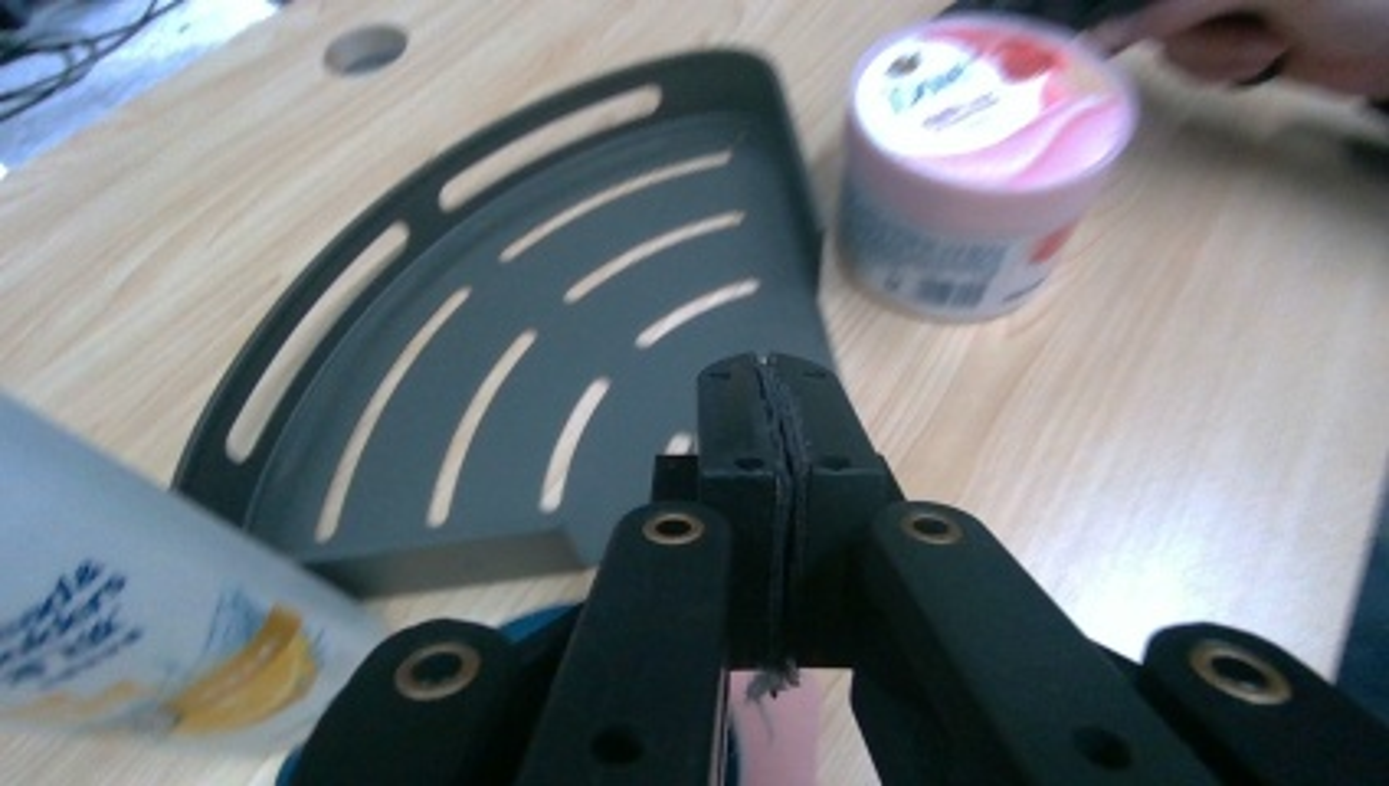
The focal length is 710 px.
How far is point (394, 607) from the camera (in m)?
0.237
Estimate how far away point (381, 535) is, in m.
0.250
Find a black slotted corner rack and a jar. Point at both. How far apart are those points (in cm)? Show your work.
Black slotted corner rack: at (496, 374), depth ≈ 28.4 cm
Jar: at (987, 155), depth ≈ 22.3 cm
Difference in the image plane ≈ 18.5 cm
Depth difference = 28.4 - 22.3 = 6.1 cm
Distance = √(difference in the image plane² + depth difference²) = √(18.5² + 6.1²) = 19.5 cm
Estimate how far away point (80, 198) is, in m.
0.360
